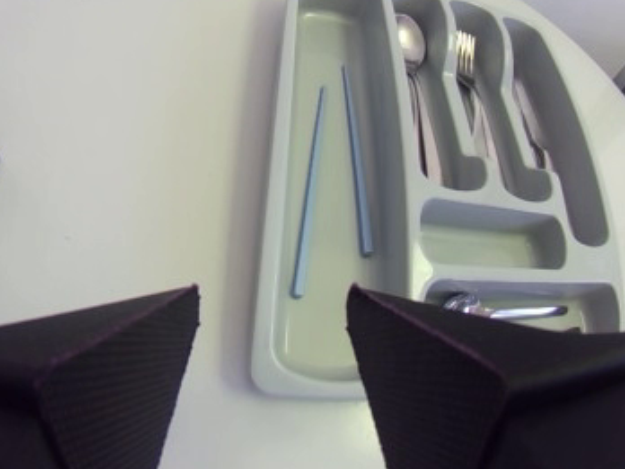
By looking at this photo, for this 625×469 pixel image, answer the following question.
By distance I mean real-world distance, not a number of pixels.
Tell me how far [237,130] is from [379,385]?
9.26 inches

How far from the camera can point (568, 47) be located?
1.558 ft

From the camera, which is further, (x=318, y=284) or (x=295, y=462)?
(x=318, y=284)

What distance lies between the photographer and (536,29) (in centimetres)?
35.7

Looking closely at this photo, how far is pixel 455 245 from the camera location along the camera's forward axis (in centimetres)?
27.5

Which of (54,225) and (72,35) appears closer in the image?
(54,225)

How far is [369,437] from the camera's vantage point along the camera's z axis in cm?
22.3

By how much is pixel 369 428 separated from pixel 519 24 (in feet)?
1.346

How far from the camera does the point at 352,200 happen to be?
0.286 m

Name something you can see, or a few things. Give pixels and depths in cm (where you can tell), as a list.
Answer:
- spoon (412,58)
- grey compartmented drawer tray (281,247)
- knife (519,90): 38.1 cm
- fork (462,67): 35.9 cm

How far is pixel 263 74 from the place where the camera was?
0.321 m

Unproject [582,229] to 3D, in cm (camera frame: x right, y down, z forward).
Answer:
(23.6, 0.2, 30.0)

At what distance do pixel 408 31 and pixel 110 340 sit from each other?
375 millimetres

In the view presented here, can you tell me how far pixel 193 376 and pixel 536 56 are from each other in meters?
0.438

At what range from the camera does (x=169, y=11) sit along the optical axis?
1.101ft

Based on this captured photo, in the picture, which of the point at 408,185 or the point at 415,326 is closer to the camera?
the point at 415,326

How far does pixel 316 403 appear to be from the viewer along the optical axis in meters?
0.227

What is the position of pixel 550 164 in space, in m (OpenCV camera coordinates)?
(0.232, -0.061, 0.345)
